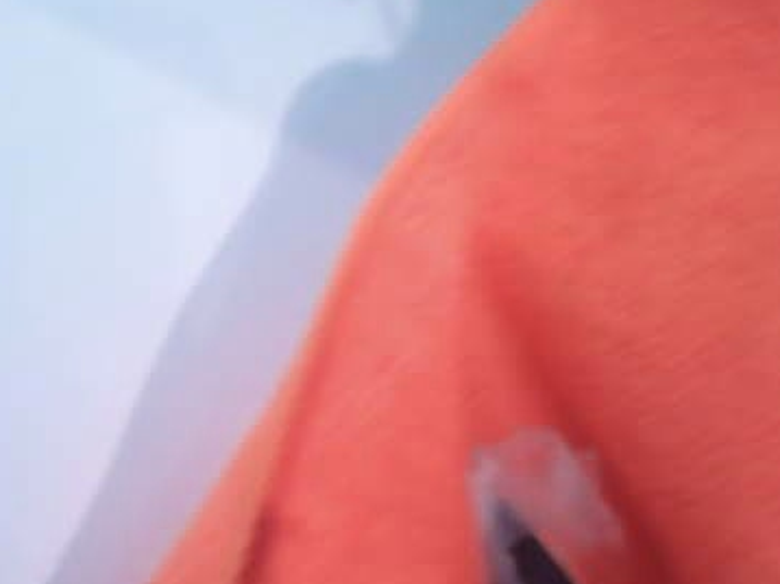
Operator question: is the cloth at (678, 242) to the gripper's left in this view? Yes or no? No.
Guess how far the cloth at (678, 242) is from the lens. (in centimeters) Just the number. 16.1
